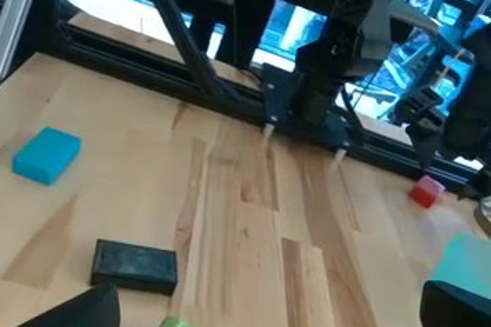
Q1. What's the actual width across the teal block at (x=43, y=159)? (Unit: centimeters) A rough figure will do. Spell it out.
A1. four centimetres

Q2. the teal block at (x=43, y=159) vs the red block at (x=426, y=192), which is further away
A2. the red block

